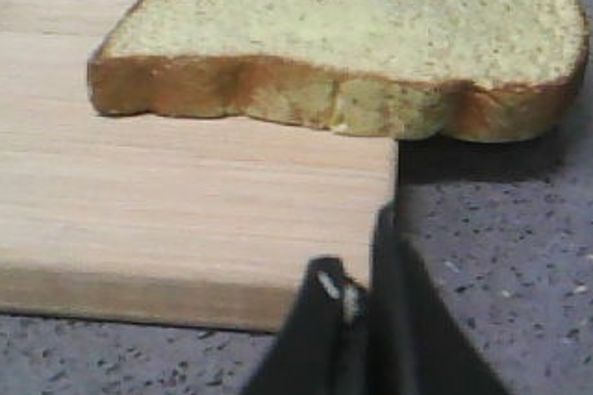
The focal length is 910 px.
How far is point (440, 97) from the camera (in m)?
0.251
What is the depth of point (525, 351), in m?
0.208
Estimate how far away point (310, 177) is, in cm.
23.8
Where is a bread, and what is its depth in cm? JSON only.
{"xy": [343, 28], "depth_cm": 27.8}
